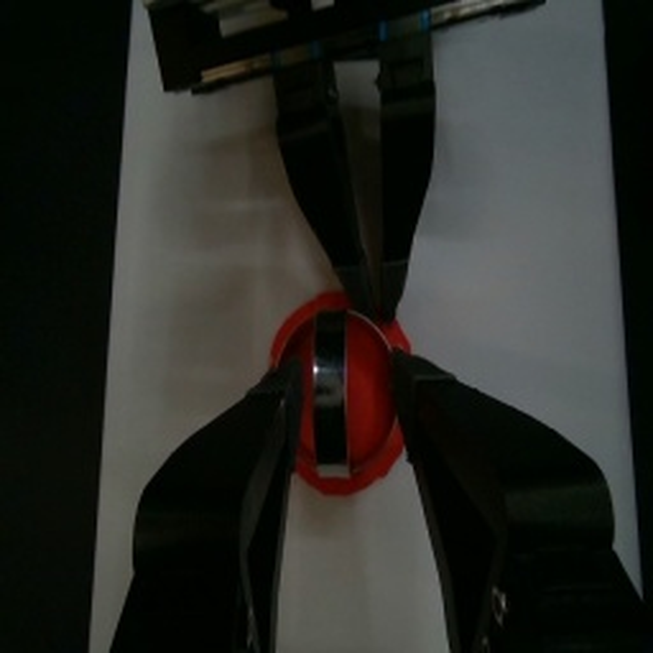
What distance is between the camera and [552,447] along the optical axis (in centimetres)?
7.8

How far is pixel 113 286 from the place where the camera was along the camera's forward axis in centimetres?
23.4

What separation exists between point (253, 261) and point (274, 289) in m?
0.017

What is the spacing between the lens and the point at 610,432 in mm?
203

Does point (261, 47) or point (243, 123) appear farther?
point (243, 123)

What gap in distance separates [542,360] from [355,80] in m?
0.159

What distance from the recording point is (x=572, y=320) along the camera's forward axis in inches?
8.33

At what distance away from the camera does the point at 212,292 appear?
0.751ft

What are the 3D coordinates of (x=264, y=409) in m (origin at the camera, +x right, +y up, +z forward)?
(-0.015, -0.016, 0.103)

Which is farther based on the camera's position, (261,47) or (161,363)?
(161,363)

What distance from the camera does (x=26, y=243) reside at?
0.791ft

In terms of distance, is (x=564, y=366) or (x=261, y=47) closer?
(x=261, y=47)

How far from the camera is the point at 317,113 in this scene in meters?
0.165

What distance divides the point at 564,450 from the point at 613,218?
18.9cm

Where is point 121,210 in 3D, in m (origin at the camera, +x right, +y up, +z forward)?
(-0.122, 0.053, 0.239)

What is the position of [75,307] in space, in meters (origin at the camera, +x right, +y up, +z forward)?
(-0.147, 0.009, 0.234)

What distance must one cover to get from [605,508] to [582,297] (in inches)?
6.76

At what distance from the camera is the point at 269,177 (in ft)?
0.769

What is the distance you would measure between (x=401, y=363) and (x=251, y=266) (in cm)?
12.4

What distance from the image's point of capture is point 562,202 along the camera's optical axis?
0.220 m

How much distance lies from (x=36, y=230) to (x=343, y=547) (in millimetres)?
229
